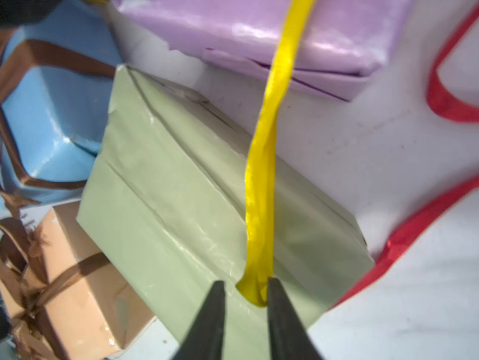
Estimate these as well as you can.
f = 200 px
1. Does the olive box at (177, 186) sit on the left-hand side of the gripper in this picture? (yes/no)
yes
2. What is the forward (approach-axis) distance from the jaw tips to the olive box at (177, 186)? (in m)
about 0.041 m
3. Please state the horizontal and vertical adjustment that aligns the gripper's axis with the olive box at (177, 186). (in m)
0.040 m to the left / 0.029 m up
